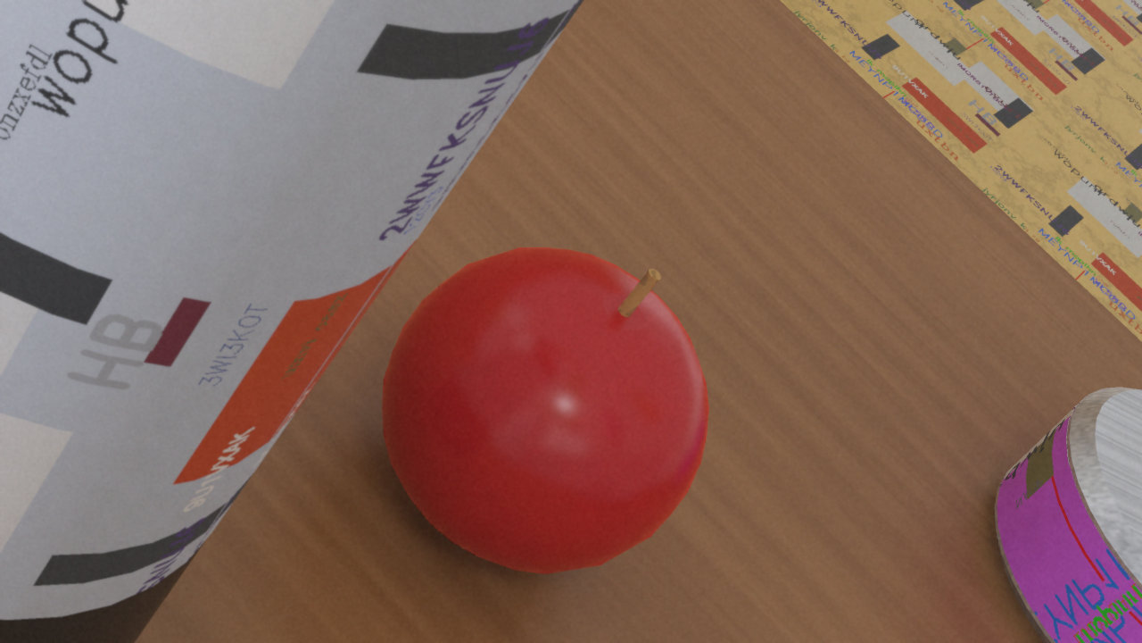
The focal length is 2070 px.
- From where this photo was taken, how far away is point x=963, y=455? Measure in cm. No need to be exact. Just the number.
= 50
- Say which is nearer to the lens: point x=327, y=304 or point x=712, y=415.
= point x=327, y=304
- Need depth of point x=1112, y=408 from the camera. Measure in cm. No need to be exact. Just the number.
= 48
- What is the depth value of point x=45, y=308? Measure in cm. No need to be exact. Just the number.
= 23
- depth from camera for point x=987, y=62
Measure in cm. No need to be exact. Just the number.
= 261
